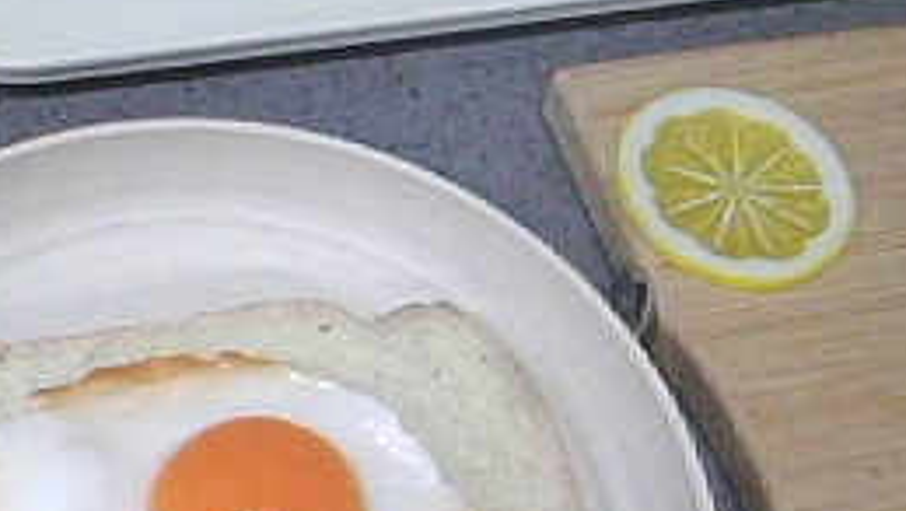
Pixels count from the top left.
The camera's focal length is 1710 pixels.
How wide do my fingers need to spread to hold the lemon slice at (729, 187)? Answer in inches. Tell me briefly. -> The real width of the lemon slice at (729, 187) is roughly 2.2 inches.
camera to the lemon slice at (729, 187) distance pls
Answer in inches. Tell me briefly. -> The range from the camera to the lemon slice at (729, 187) is 16.0 inches.
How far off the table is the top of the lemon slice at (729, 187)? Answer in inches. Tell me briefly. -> The top of the lemon slice at (729, 187) is 0.8 inches above the table.
